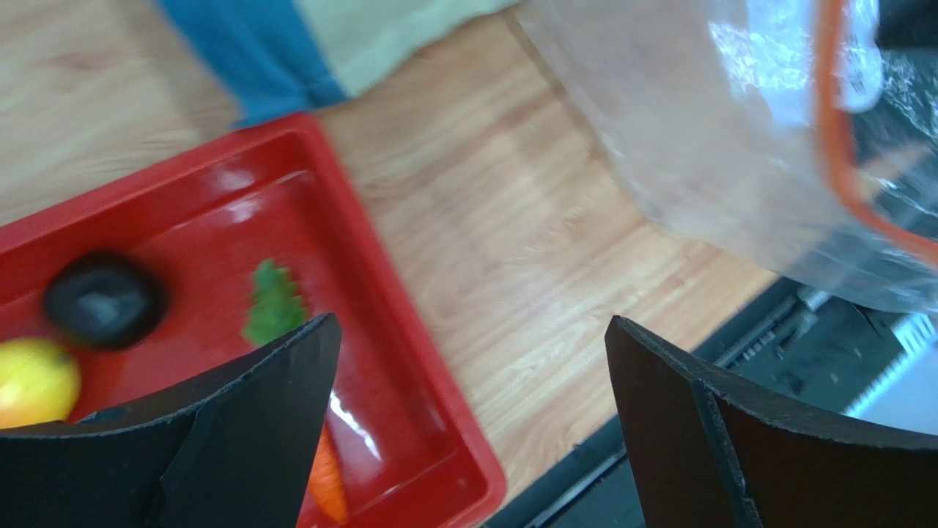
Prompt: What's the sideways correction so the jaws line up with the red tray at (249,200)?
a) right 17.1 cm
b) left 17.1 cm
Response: b

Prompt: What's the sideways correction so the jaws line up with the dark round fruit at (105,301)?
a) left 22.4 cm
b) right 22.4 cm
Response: a

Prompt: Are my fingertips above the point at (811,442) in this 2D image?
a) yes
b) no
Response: a

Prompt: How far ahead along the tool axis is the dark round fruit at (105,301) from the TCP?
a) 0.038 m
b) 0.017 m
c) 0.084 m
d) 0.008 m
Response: c

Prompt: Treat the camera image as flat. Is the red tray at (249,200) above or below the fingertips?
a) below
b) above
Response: b

